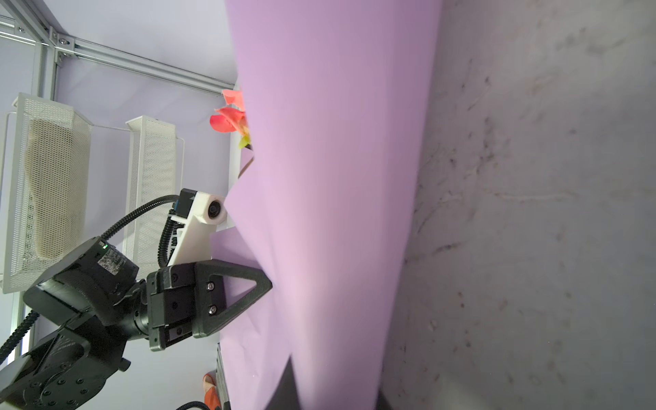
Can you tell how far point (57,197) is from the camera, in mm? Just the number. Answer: 435
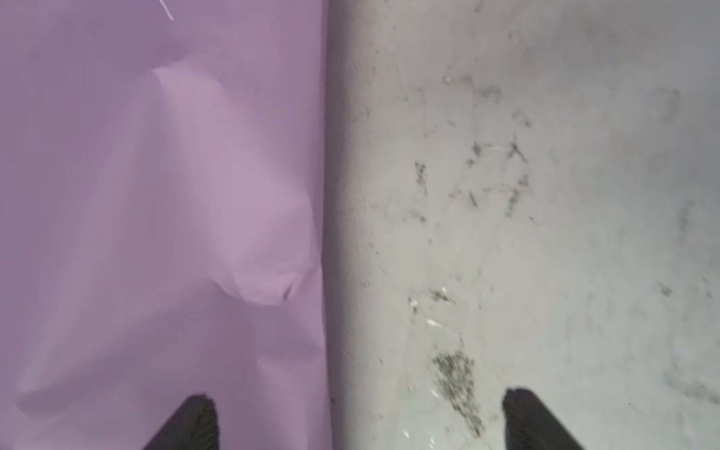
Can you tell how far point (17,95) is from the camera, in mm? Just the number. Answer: 183
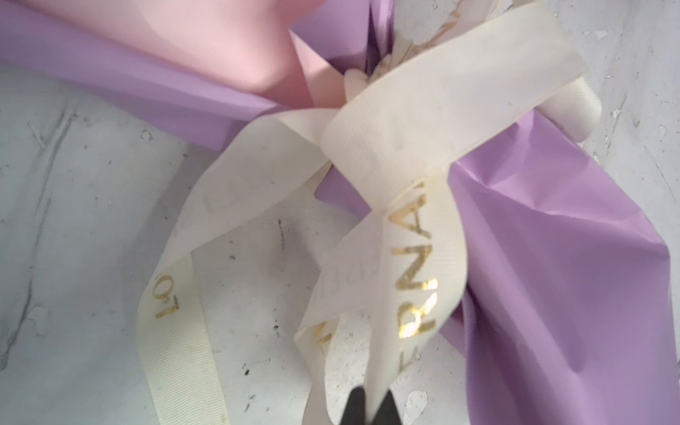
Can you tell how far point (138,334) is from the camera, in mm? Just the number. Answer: 163
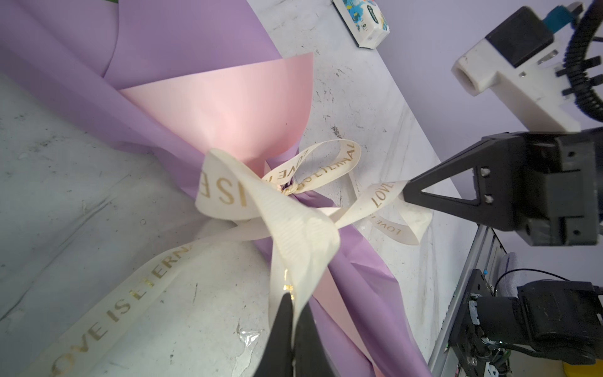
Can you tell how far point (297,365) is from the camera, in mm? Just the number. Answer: 60
